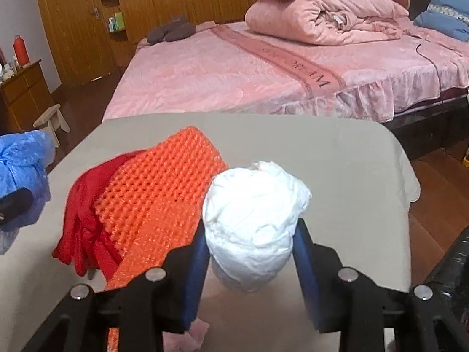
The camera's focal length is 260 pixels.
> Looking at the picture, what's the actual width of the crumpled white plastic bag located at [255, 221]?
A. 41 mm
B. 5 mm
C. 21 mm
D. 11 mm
A
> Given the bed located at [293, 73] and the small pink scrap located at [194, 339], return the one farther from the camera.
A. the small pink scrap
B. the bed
B
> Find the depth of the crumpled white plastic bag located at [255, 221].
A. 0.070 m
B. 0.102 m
B
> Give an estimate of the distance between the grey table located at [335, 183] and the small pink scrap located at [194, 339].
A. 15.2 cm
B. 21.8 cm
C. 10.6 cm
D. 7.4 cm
B
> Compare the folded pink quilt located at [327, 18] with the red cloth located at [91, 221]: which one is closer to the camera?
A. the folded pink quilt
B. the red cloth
B
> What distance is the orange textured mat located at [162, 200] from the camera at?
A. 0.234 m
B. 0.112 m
A
